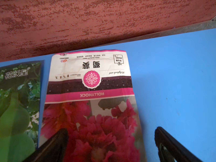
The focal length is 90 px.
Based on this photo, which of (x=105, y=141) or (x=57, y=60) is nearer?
(x=105, y=141)

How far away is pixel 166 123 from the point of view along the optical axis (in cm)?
10.9

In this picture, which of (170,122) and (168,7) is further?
(168,7)

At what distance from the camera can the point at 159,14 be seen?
1.037ft

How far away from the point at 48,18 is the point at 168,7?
37.3cm

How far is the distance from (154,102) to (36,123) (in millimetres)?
142

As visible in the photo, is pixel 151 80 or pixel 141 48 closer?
pixel 151 80

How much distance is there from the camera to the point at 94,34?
1.017 ft

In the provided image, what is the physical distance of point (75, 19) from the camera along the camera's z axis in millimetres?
252

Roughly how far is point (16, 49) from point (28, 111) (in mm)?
273

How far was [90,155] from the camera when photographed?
0.09 m

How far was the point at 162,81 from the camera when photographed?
12.8cm

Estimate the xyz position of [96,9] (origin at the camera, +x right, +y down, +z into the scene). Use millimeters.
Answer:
(-30, -179, 243)

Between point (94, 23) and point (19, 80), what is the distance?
0.24m

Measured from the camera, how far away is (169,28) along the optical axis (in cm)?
39.9

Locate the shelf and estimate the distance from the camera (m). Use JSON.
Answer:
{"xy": [186, 84], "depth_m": 0.128}

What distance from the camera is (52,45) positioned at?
300 mm

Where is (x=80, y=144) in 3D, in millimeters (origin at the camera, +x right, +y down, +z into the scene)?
(-28, 62, 98)
